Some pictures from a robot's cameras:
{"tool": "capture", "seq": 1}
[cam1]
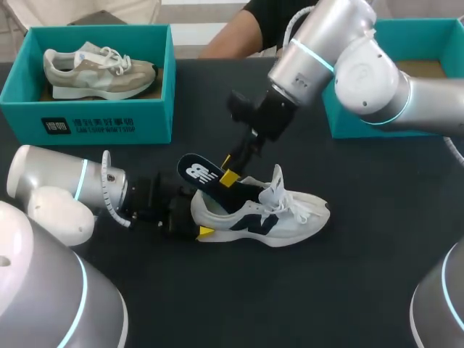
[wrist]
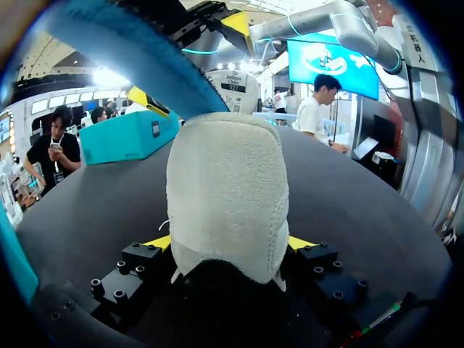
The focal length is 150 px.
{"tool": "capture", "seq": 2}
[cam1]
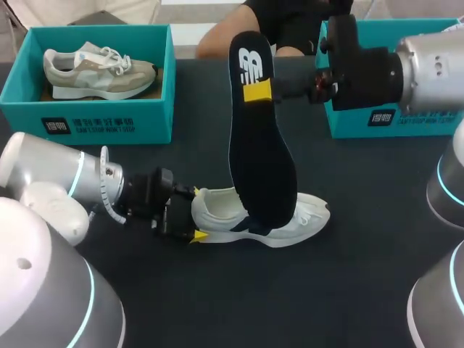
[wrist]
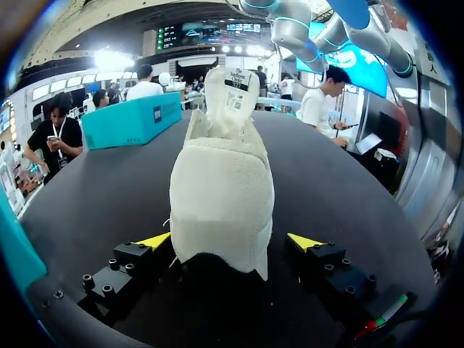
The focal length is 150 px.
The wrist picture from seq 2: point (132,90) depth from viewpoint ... 114.3 cm
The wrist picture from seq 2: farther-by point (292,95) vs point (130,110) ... 365.6 cm
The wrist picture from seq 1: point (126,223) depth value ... 16.1 cm
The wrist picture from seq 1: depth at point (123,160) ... 38.8 cm
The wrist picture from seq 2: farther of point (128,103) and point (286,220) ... point (128,103)
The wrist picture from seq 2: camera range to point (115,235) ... 14.2 cm
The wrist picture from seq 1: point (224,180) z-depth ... 6.4 cm
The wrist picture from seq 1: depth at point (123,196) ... 22.0 cm
